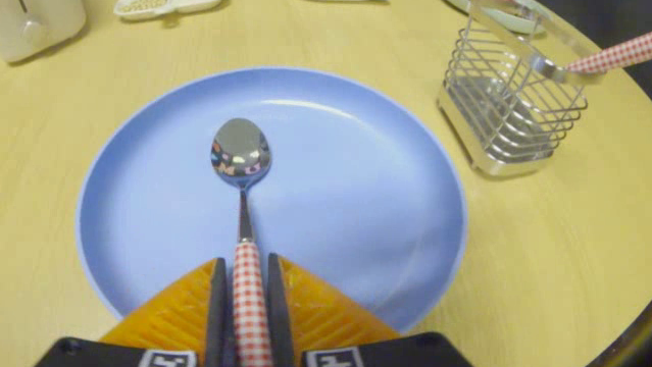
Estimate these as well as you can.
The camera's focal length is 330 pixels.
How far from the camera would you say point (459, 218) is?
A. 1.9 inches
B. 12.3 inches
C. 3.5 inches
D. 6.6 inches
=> D. 6.6 inches
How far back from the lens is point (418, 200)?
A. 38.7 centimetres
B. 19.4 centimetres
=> B. 19.4 centimetres
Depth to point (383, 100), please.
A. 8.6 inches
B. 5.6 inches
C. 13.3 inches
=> A. 8.6 inches
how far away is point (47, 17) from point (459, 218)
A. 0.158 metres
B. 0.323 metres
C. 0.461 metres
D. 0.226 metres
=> C. 0.461 metres
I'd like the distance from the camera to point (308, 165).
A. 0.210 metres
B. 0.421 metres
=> A. 0.210 metres
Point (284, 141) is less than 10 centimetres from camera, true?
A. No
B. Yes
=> A. No
